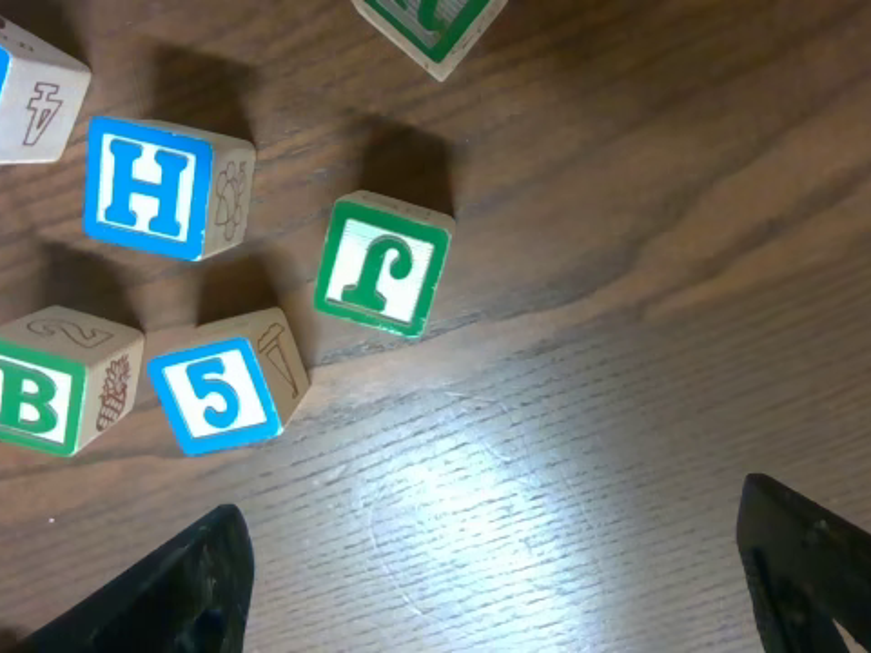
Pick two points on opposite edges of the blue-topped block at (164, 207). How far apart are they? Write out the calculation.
True size: about 3.2 cm
Opposite edges: (159, 253), (175, 125)
Size in the image = sqrt((175 - 159)^2 + (253 - 125)^2) = 129 px
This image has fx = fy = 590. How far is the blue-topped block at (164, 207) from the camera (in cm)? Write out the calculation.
Depth = focal length * true size / size in the image = 590 * 3.2 / 129 = 14.6 cm
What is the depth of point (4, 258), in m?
0.179
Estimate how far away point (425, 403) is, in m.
0.193
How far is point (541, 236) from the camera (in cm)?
17.8
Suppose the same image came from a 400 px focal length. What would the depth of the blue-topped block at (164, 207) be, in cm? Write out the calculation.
Depth = focal length * true size / size in the image = 400 * 3.2 / 129 = 9.9 cm
